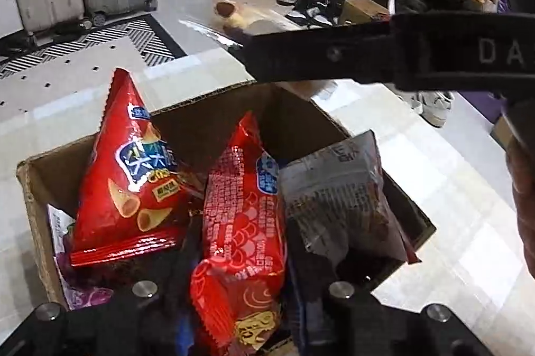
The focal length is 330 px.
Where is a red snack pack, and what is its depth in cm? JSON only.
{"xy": [237, 283], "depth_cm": 9.0}
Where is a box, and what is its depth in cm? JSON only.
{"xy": [61, 176], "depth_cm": 21.4}
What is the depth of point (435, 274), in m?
0.261
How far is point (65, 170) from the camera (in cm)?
21.3
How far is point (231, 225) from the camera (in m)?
0.102
